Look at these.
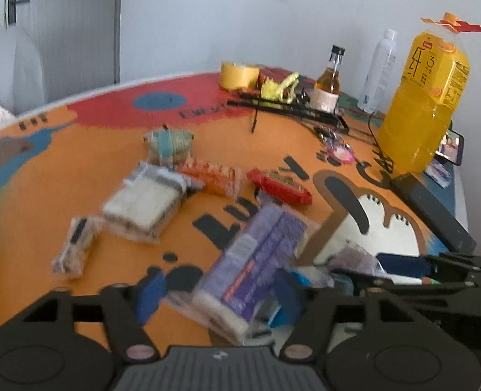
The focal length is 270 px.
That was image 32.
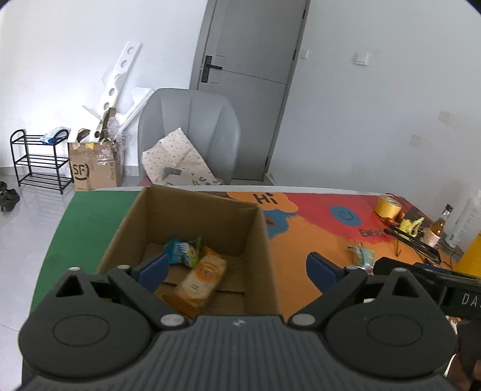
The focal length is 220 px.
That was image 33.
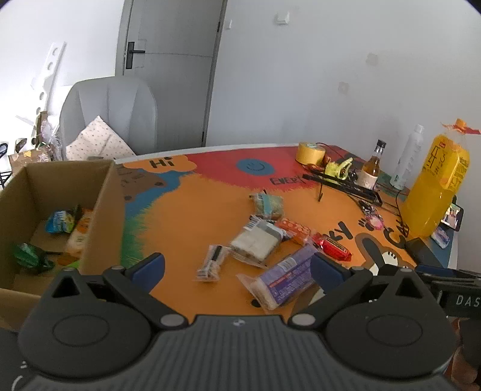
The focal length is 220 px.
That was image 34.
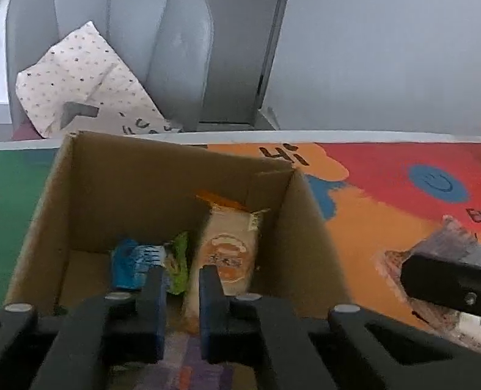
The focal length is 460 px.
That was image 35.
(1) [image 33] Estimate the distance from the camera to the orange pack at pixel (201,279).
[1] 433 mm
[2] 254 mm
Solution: [2]
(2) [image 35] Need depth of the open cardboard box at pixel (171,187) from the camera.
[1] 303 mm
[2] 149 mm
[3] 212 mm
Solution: [1]
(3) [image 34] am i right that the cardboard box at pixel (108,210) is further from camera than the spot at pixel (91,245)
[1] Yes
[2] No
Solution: [1]
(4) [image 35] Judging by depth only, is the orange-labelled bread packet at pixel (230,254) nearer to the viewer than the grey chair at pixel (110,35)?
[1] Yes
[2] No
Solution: [1]
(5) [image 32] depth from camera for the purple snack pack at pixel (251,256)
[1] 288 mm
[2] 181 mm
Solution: [2]
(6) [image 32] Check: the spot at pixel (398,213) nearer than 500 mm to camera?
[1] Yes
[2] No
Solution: [1]
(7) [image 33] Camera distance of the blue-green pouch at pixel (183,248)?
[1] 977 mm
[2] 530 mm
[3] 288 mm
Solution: [3]
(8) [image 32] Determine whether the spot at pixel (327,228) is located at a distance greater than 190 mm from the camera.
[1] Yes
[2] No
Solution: [1]
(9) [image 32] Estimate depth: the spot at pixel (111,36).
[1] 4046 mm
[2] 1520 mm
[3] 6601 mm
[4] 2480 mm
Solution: [2]
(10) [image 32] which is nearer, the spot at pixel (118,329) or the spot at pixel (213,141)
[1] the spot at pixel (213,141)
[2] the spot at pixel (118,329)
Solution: [2]
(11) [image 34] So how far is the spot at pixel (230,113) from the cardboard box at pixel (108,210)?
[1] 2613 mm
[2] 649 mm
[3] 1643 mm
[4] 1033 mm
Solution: [3]
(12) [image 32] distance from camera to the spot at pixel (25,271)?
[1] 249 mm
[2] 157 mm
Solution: [2]
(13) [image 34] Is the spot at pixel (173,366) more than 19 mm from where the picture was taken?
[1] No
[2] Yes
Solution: [2]
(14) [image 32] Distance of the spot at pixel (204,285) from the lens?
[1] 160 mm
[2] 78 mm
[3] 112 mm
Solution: [1]
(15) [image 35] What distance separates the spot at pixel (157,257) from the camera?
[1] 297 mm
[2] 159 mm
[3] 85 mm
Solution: [1]
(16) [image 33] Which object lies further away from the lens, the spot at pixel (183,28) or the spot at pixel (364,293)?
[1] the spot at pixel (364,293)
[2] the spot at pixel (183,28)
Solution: [2]
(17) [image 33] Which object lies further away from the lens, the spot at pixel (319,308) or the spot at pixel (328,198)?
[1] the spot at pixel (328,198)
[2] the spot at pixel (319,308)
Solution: [1]
